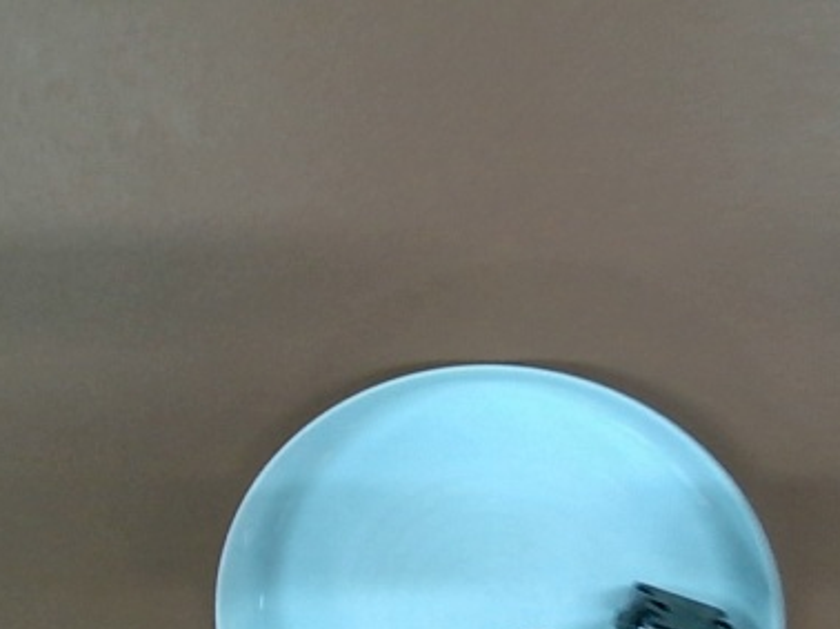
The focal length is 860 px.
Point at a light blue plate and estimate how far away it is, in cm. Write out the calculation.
Location: (463, 505)
Opposite edges: (257, 480), (783, 610)
Apparent span = √((783 - 257)² + (610 - 480)²) = 542 px
Real span ≈ 16.9 cm
Depth = focal length · real span / apparent span = 860 · 16.9 / 542 = 26.8 cm
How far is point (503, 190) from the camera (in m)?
0.26
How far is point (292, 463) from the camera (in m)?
0.27
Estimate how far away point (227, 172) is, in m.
0.27
